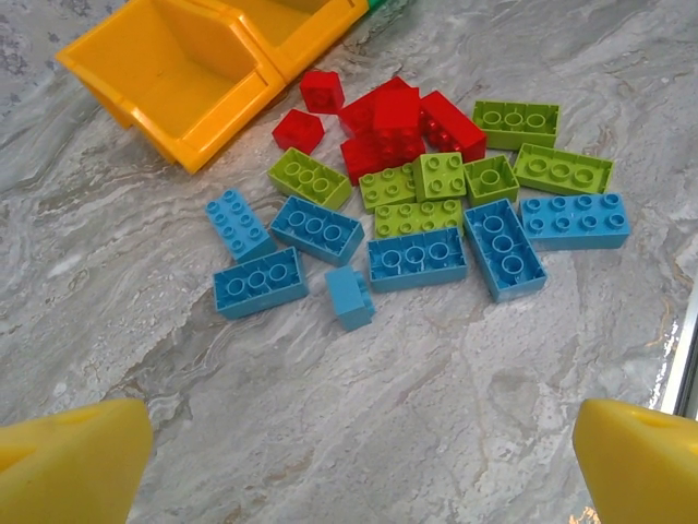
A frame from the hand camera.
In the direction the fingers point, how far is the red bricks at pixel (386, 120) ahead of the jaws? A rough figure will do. 25 centimetres
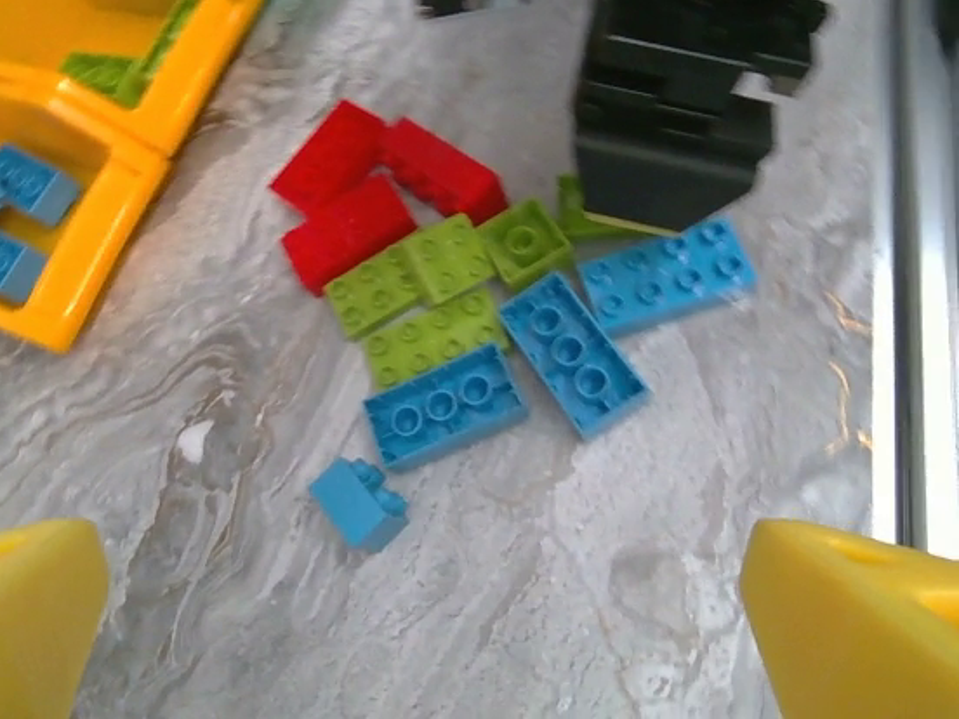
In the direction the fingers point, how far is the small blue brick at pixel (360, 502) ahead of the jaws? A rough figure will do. 14 centimetres
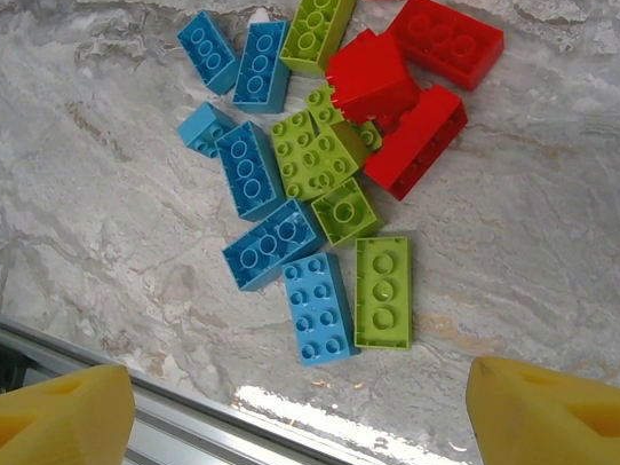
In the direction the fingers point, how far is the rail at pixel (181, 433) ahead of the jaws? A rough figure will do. 15 centimetres
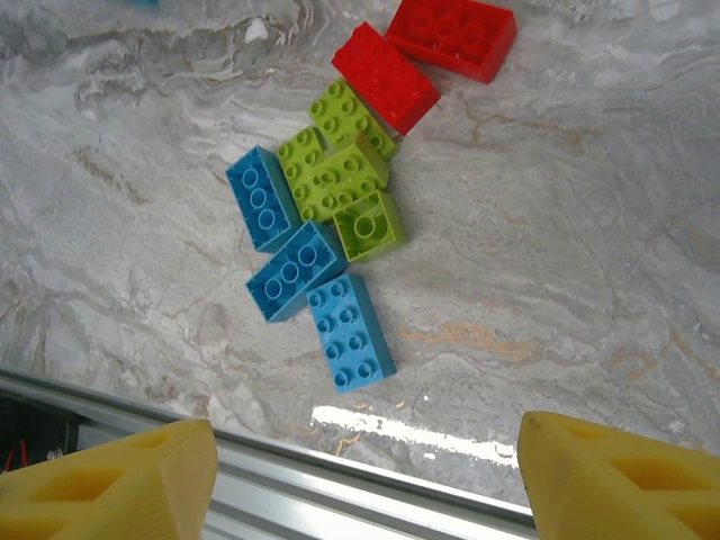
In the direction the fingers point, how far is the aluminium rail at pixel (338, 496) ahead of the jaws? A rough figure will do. 12 centimetres
